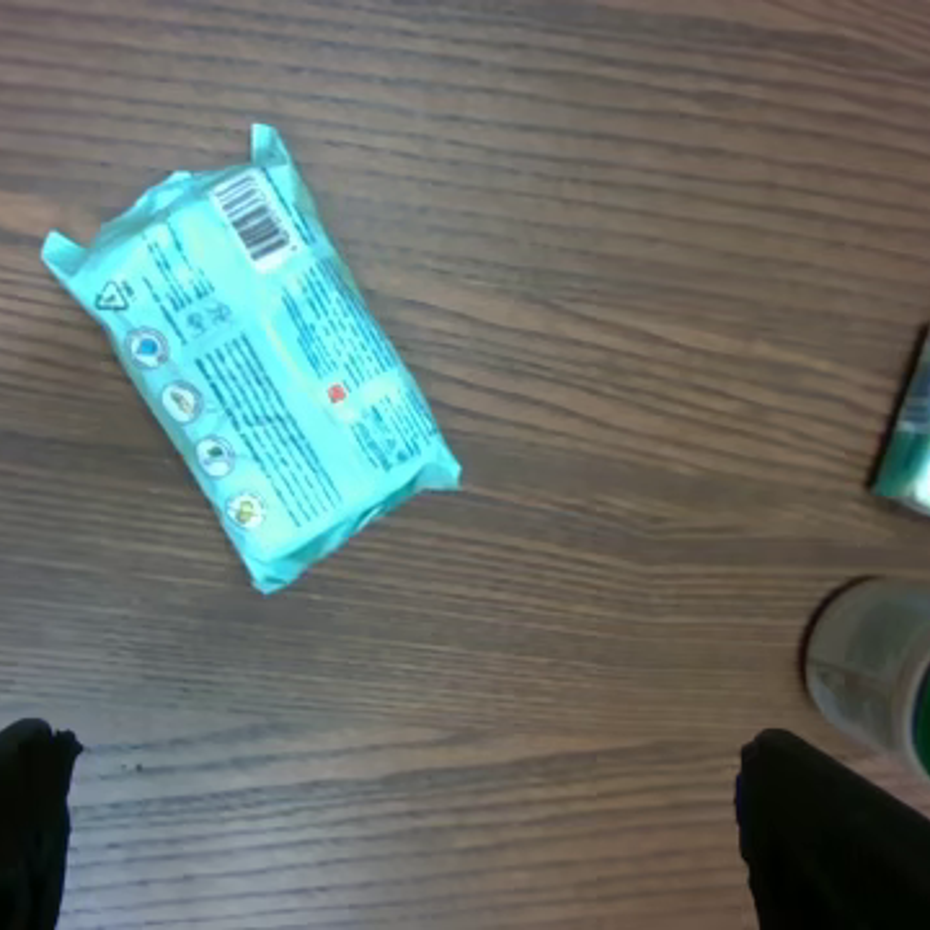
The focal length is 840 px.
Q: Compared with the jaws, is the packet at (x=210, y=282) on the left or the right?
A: left
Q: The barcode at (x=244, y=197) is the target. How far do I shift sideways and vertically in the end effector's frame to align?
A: left: 5.5 centimeters / up: 3.9 centimeters
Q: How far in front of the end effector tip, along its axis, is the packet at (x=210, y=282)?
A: 18.1 centimeters
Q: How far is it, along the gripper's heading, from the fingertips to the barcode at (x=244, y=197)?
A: 19.0 centimeters
